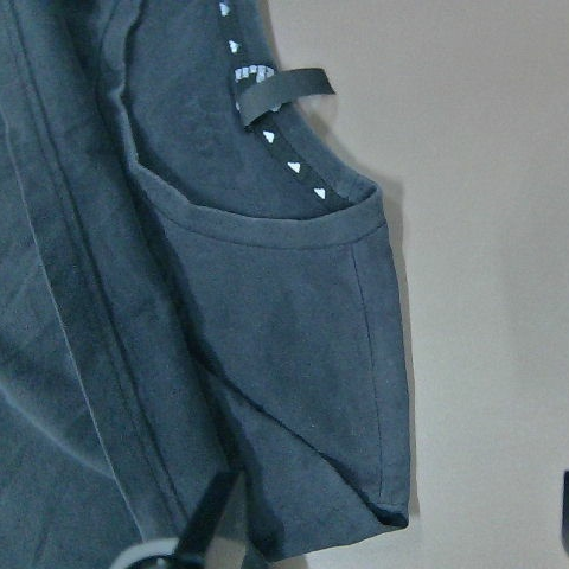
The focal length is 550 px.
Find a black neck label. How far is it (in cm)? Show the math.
Location: (281, 87)
Opposite edges: (239, 108), (326, 74)
Span in the image = sqrt((326 - 239)^2 + (108 - 74)^2) = 93 px
True span ≈ 5.1 cm
Distance from the camera = focal length * true span / span in the image = 550 * 5.1 / 93 = 30.2 cm
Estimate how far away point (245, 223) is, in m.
0.275
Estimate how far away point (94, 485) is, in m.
0.279
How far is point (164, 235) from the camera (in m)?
0.283
